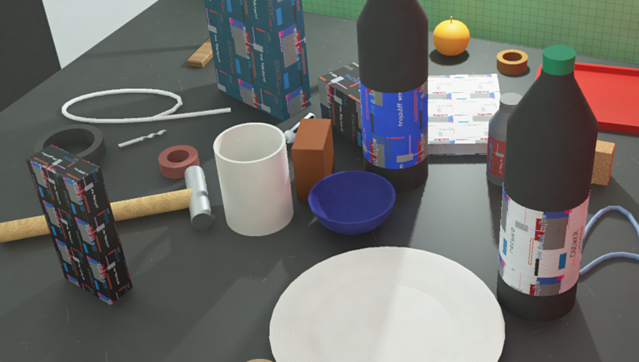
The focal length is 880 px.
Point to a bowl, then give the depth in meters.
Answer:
[352,201], 1.165 meters

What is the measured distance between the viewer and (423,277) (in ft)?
3.394

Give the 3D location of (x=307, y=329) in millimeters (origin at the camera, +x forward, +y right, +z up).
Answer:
(982, -14, -165)

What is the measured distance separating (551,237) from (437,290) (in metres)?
0.167

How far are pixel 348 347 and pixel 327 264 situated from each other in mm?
127

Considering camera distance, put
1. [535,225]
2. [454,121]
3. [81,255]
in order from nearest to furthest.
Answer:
[535,225]
[81,255]
[454,121]

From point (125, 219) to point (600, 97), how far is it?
72.2cm

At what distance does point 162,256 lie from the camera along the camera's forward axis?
111.3 cm

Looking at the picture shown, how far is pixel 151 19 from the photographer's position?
1672 mm

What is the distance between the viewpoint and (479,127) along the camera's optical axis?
126.0 cm

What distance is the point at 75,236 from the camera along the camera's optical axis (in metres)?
1.009

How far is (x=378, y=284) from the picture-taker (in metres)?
1.037

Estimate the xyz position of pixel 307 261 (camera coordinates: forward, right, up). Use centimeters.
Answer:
(108.6, -1.5, -9.9)

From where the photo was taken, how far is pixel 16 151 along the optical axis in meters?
1.335

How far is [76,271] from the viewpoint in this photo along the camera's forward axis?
1059 millimetres

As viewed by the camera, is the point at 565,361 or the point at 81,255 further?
the point at 81,255

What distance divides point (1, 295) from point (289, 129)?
46.0 cm

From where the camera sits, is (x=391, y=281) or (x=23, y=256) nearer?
(x=391, y=281)
